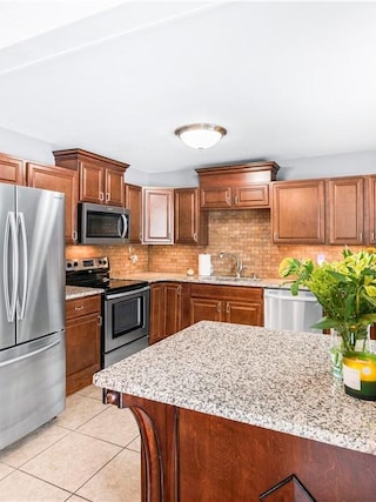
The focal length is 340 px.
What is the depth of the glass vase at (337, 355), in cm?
109.1
